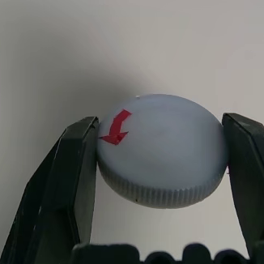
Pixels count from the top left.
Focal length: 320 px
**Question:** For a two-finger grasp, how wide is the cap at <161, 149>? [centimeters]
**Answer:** About 4.7 centimeters, judging by the image.

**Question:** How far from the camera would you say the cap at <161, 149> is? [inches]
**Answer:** Close to 4.5 inches.

